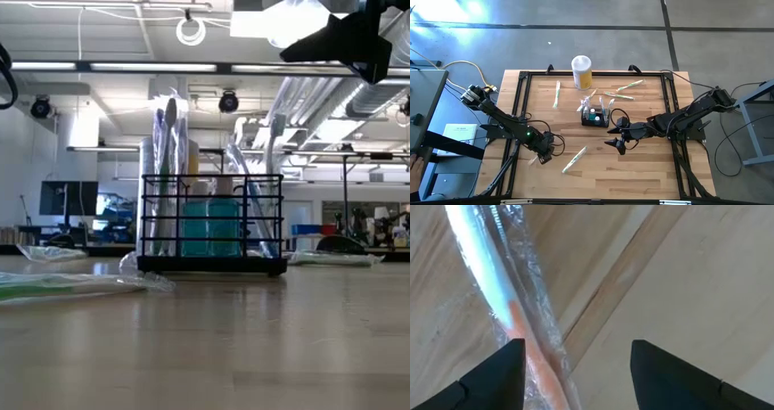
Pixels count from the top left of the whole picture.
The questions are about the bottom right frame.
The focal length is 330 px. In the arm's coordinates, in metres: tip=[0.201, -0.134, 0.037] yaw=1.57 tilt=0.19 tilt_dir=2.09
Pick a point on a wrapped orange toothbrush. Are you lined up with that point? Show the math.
Wrapped orange toothbrush: at (489, 267)
Where the gripper would land: (556, 324)
Offset right in the image ≈ -0.028 m
Offset up in the image ≈ 0.027 m
Image right, in the arm's axes = (cos(yaw), sin(yaw)) = (cos(1.57), sin(1.57)) = (0.001, 1.000)
Image up, in the arm's axes = (-sin(yaw), cos(yaw)) = (-1.000, 0.001)
Move = offset right * image right + offset up * image up = -0.028 * (0.001, 1.000) + 0.027 * (-1.000, 0.001) = (-0.027, -0.028) m
Goal = tip + move = (0.201, -0.134) + (-0.027, -0.028) = (0.174, -0.162) m
Length of the move = sqrt((-0.027)^2 + (-0.028)^2) = 0.039 m
Lined up (within 0.02 m)? 0.039 >= 0.02, so no
